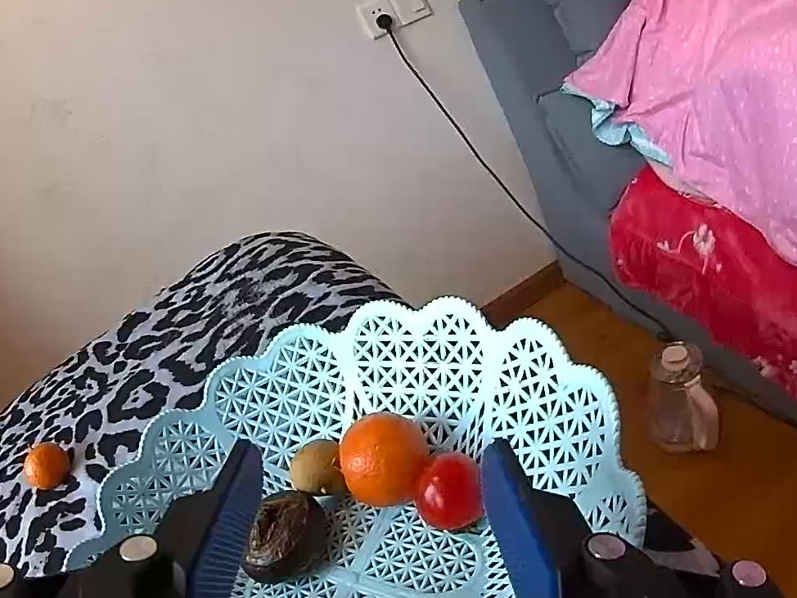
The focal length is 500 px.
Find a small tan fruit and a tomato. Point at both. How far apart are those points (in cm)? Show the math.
Small tan fruit: at (317, 466), depth ~ 20.8 cm
Tomato: at (449, 491), depth ~ 17.1 cm
Difference in the image plane ~ 5.1 cm
Depth difference = 20.8 - 17.1 = 3.7 cm
Distance = sqrt(difference in the image plane**2 + depth difference**2) = sqrt(5.1**2 + 3.7**2) = 6.3 cm
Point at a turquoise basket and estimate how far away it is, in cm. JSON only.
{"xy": [423, 354], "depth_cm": 22.1}
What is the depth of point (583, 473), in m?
0.142
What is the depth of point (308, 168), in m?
1.146
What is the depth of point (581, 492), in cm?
13.9
